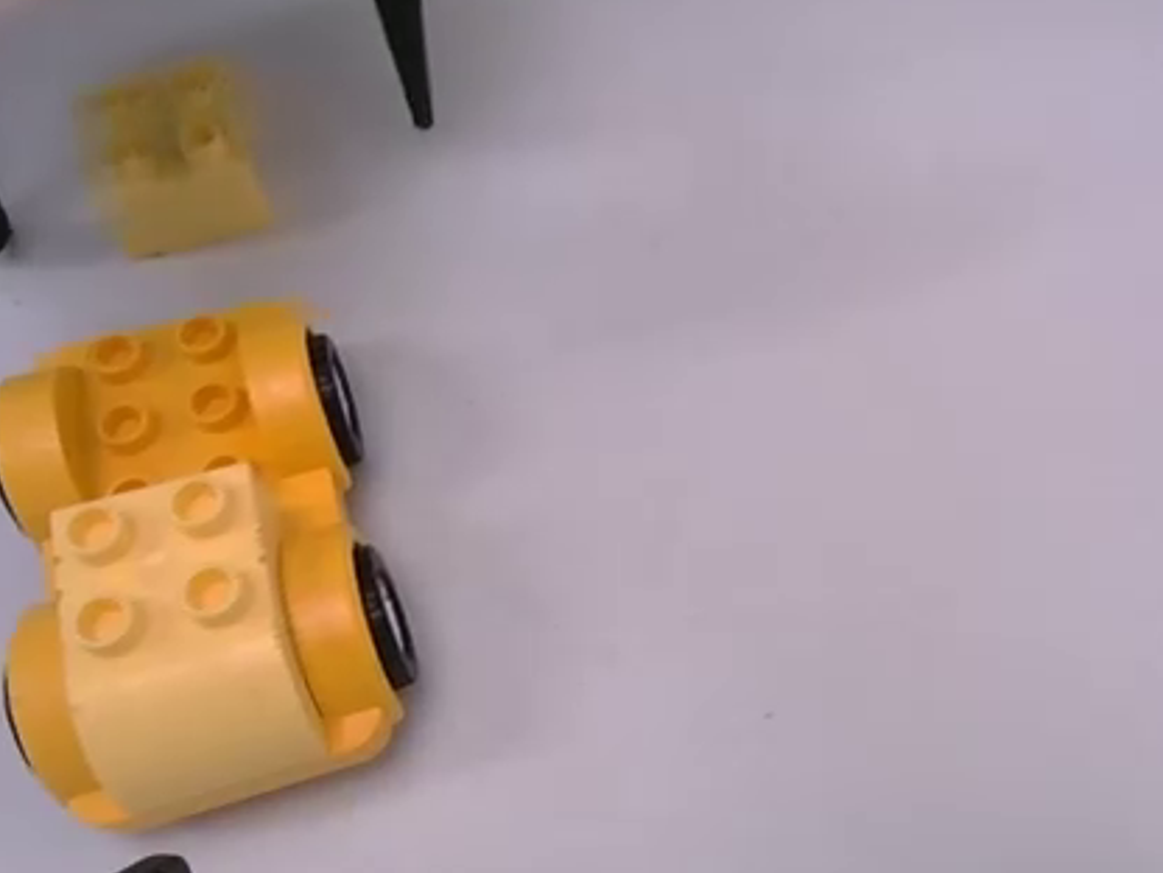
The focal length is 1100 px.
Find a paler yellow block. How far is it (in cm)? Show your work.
Position in the image: (169, 141)
Opposite edges: (152, 73), (193, 247)
Size in the image = √((193 - 152)² + (247 - 73)²) = 179 px
Real size ≈ 4.0 cm
Distance = focal length × real size / size in the image = 1100 × 4.0 / 179 = 24.6 cm
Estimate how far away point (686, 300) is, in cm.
24.8
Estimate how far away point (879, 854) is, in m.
0.20
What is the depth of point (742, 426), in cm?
23.5
